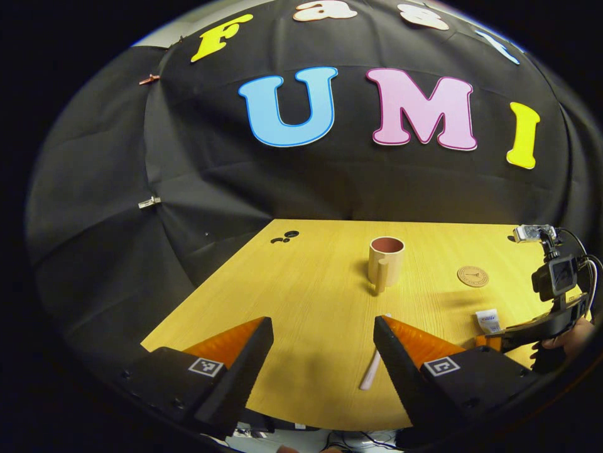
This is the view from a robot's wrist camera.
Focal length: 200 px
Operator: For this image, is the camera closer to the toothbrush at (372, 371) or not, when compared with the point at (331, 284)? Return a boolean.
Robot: true
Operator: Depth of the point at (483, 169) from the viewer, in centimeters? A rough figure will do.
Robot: 45 cm
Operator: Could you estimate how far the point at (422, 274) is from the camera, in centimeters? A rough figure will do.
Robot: 42 cm
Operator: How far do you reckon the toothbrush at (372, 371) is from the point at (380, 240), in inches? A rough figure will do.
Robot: 12 in
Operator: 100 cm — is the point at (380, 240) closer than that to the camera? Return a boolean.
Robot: true
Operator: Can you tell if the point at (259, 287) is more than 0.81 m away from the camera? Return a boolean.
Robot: false
